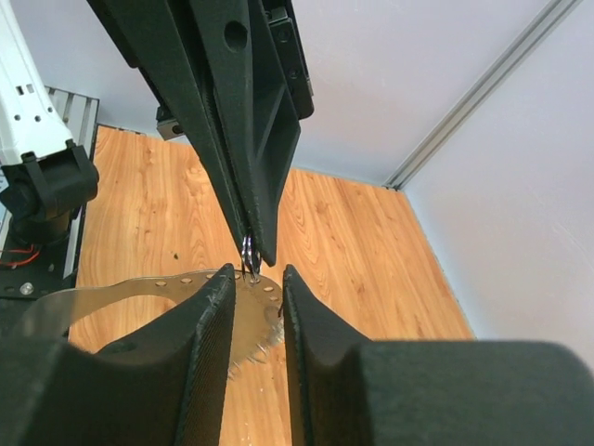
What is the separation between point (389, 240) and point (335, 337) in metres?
0.802

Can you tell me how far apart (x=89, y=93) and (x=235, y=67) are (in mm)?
684

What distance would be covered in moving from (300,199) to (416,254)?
284 millimetres

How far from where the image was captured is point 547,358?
3.4 centimetres

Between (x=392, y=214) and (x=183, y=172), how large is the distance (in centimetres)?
48.3

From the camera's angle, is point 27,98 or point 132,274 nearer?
point 27,98

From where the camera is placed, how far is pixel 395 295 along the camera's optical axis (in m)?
0.764

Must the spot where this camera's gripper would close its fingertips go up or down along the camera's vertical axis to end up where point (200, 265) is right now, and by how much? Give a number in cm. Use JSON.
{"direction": "down", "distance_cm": 4.5}

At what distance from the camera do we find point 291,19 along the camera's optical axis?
0.531 ft

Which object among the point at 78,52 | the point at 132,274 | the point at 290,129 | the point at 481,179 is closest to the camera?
the point at 290,129

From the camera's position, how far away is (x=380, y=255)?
2.680 ft

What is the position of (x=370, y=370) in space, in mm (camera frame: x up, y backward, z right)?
(-12, -33, 6)

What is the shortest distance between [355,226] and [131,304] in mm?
483

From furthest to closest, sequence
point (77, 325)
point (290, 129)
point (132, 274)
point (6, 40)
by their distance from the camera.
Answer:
point (132, 274)
point (77, 325)
point (6, 40)
point (290, 129)

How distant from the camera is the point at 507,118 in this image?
82.2cm

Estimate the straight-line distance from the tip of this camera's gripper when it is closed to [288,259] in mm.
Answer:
540

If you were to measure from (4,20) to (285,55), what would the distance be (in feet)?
1.163

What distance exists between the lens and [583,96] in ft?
2.320

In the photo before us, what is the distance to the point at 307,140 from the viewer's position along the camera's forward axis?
890 mm

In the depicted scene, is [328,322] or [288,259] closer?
[328,322]

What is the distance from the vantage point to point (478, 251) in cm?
83.9

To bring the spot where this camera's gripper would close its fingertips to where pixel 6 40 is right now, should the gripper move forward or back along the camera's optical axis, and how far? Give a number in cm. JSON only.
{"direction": "forward", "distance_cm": 21.6}

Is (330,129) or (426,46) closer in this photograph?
(426,46)

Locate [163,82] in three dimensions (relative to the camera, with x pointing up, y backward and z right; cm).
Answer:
(5.0, -13.9, -4.7)

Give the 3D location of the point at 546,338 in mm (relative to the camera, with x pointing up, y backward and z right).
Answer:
(-197, -704, 425)

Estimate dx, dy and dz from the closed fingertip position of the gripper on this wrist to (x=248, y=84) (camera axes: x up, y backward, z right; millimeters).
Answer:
(67, 10, -2)

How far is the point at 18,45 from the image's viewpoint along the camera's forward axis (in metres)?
0.373
